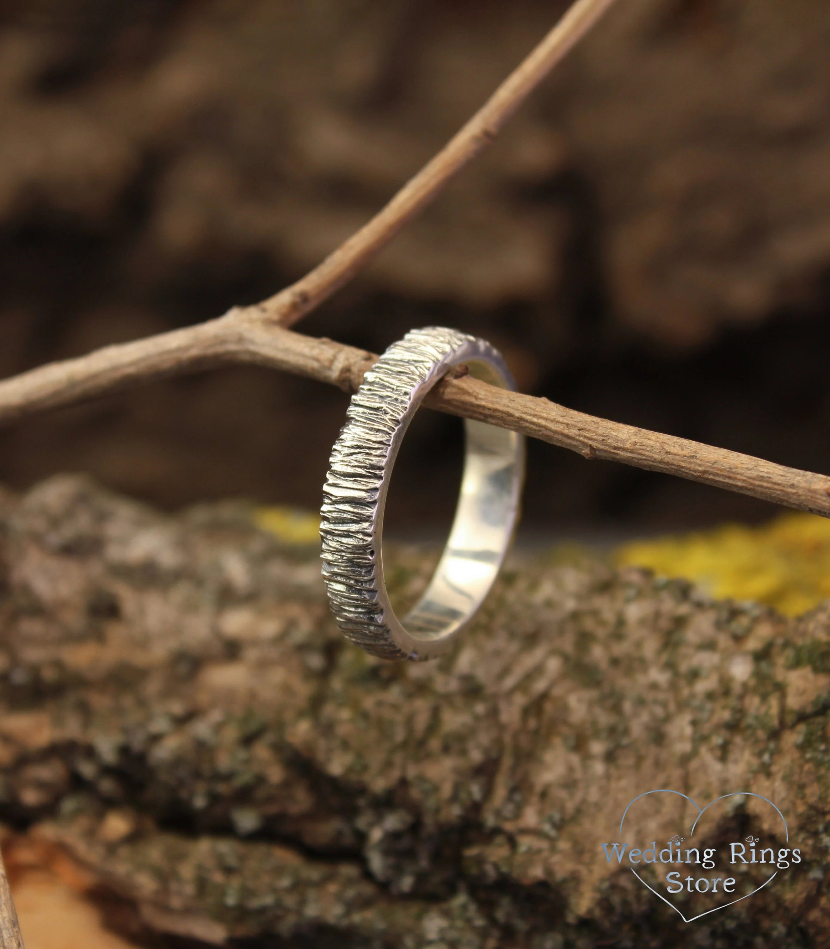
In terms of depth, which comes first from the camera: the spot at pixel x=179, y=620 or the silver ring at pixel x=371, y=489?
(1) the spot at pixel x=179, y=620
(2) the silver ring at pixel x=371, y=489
2
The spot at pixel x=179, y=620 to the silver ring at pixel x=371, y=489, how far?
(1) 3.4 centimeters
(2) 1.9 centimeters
1
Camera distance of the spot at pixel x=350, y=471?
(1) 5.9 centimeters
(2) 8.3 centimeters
2
